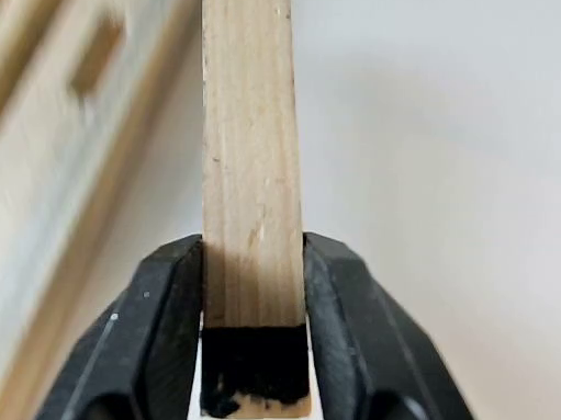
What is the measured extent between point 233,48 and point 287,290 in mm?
70

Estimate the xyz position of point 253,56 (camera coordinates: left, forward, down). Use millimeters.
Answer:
(8, 98, -45)

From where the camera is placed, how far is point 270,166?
0.092 m

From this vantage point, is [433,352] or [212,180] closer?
[433,352]

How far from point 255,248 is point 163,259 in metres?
0.024

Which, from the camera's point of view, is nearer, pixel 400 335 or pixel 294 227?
pixel 400 335

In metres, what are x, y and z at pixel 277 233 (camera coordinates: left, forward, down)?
(0.001, 0.088, 0.006)

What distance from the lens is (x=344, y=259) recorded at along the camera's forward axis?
0.076m

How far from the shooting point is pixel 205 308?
0.083 metres

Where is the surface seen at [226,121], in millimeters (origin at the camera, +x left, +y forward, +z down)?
(15, 93, -25)

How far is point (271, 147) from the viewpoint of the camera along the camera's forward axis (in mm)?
93

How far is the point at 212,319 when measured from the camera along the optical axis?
0.270 ft

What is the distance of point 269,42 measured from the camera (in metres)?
0.100

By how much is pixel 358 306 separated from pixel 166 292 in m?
0.037

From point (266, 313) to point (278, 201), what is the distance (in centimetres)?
2.9

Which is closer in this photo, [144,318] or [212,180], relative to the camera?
[144,318]

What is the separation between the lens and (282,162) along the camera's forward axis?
0.092 metres

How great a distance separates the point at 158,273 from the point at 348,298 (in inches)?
1.55

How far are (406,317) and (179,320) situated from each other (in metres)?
0.045

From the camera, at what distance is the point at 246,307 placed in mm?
83

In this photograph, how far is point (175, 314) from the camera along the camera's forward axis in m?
0.066
